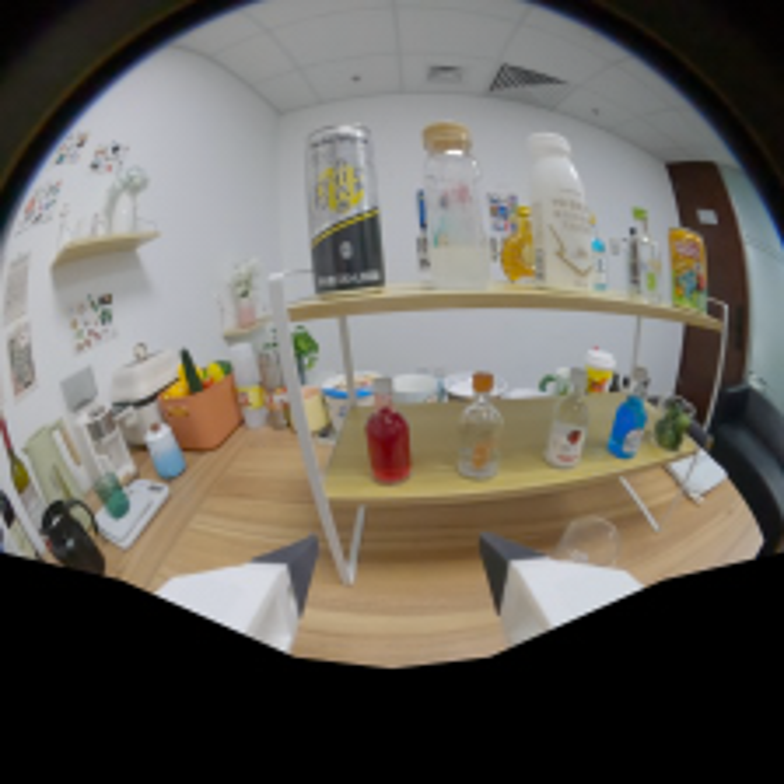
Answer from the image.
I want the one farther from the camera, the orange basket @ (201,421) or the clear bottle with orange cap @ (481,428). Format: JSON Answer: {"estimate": "orange basket"}
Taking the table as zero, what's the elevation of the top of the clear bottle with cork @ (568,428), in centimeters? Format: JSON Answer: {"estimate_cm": 24.7}
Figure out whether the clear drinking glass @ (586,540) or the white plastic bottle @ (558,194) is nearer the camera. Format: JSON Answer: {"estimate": "white plastic bottle"}
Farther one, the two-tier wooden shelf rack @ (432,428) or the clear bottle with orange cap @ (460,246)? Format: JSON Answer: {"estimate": "two-tier wooden shelf rack"}
